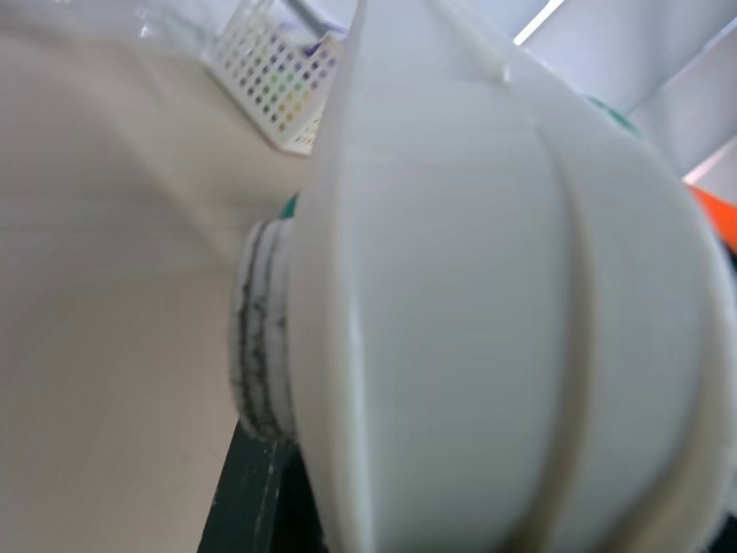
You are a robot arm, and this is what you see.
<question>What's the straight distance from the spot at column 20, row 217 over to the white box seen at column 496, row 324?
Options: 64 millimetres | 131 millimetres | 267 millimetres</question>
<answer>267 millimetres</answer>
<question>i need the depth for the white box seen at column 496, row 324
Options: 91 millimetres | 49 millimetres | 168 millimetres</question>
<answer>49 millimetres</answer>
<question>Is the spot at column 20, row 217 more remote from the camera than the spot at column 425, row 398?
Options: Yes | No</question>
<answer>Yes</answer>
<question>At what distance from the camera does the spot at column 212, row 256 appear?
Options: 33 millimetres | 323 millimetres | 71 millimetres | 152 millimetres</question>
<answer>323 millimetres</answer>
